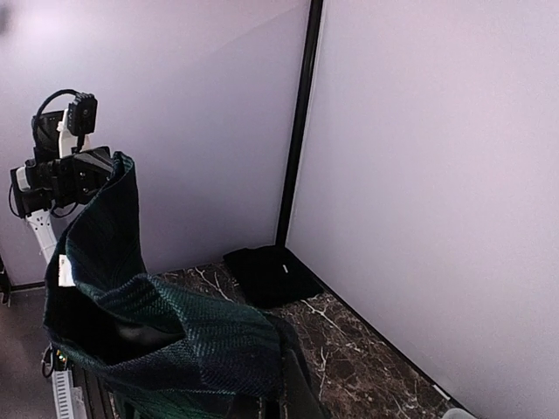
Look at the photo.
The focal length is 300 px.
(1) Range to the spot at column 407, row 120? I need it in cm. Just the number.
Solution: 66.2
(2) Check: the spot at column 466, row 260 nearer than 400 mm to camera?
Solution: no
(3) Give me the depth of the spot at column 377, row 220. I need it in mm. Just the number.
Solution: 785
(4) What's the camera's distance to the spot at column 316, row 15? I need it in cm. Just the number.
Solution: 83.1
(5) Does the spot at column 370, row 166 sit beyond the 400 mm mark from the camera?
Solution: yes
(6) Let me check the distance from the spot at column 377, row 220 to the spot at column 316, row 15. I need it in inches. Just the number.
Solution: 26.9
